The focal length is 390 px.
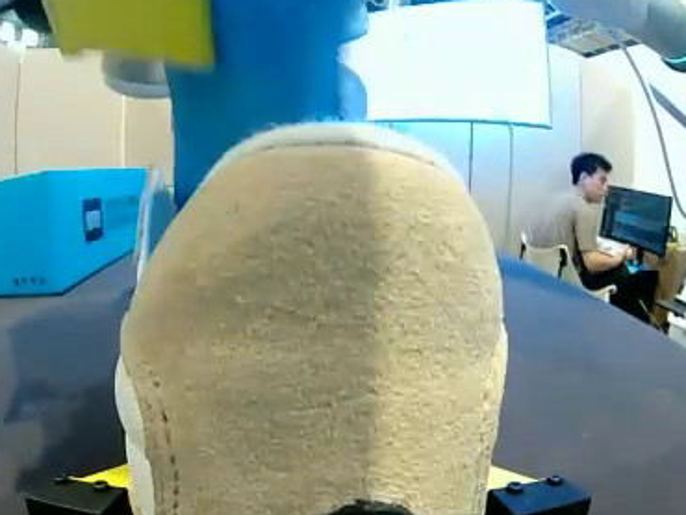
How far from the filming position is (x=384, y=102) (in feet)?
6.40

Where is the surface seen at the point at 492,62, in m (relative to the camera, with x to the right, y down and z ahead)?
(0.710, -0.939, 1.598)

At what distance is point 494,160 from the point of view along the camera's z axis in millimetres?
2158

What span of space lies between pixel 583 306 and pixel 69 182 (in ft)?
2.00

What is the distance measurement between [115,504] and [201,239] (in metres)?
0.06

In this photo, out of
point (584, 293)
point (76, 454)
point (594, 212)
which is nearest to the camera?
point (76, 454)

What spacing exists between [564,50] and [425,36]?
107.9 cm

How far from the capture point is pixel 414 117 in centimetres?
187.9

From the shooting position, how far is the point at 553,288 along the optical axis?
1.481ft

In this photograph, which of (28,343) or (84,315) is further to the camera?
(84,315)

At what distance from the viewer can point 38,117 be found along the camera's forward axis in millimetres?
1858

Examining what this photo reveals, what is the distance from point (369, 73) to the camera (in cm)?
195.9

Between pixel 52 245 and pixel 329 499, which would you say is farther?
pixel 52 245

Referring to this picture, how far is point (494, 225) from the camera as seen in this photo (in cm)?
223.1

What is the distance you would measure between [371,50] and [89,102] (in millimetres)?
1881

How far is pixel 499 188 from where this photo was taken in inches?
85.89

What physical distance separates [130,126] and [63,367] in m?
2.78

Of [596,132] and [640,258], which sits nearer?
[640,258]

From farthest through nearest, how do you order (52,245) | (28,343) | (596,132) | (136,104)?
(136,104) → (596,132) → (52,245) → (28,343)

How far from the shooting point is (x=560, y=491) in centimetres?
6.7

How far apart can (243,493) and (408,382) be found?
30mm

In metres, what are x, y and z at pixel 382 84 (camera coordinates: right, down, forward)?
(0.221, -0.921, 1.930)

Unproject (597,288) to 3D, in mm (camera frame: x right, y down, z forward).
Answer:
(1383, 116, 1796)
